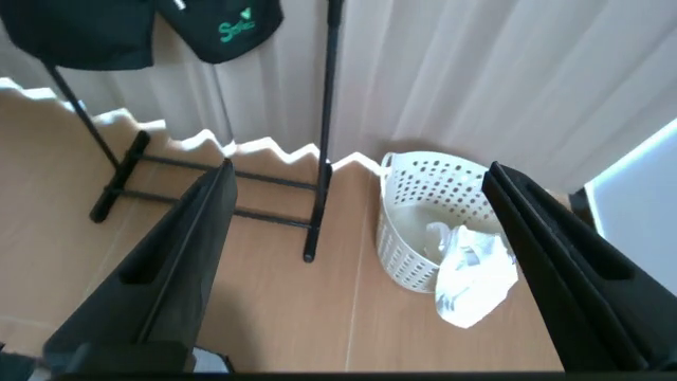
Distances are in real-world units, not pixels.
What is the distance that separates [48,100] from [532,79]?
5.606 feet

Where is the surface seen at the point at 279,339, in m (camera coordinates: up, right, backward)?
(-0.443, -0.171, -1.013)

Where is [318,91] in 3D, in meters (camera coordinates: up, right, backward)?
(0.334, -0.060, -1.143)

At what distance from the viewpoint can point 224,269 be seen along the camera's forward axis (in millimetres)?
1092

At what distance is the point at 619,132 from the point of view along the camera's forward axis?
1.06 m

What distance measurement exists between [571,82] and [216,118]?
46.05 inches

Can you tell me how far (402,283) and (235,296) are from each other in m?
0.53

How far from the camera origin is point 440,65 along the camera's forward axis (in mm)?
956

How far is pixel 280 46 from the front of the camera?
3.321 ft

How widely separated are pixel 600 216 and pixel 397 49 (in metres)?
0.86

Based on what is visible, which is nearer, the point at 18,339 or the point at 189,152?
the point at 18,339

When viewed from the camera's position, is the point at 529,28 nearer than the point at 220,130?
Yes

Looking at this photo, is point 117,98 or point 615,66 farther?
point 117,98

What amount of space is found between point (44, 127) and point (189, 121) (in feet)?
1.78

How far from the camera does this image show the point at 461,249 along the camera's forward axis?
0.89 meters

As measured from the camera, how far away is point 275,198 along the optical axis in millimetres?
1221

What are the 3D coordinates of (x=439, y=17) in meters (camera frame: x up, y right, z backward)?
(0.434, 0.257, -0.846)

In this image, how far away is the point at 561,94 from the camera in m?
0.98

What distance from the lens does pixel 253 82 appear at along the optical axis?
3.727 feet

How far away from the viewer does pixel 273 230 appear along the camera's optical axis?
1.17m

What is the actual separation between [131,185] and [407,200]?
0.97 meters
